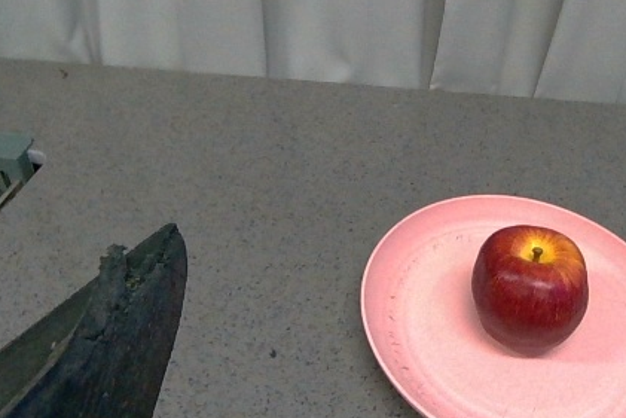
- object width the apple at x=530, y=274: 74 millimeters.
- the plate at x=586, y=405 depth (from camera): 378 millimeters.
